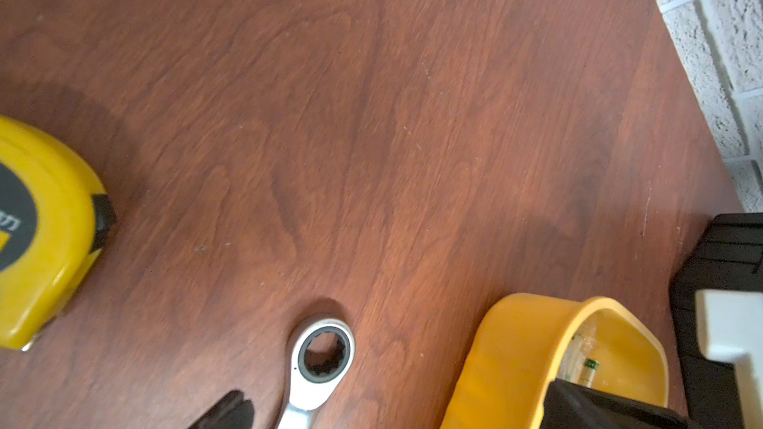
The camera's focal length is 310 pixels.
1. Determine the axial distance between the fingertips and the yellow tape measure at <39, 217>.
0.015 meters
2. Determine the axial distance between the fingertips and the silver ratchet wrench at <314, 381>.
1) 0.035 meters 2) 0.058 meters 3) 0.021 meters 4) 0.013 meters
1)
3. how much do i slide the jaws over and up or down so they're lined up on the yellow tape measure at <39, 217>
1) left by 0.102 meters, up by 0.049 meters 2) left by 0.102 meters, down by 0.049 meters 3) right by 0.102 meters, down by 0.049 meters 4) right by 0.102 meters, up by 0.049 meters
1)
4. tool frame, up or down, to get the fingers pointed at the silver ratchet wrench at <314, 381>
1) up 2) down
2)
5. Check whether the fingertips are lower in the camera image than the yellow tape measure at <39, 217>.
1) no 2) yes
2)
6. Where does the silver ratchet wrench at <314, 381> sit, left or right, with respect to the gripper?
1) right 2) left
2)
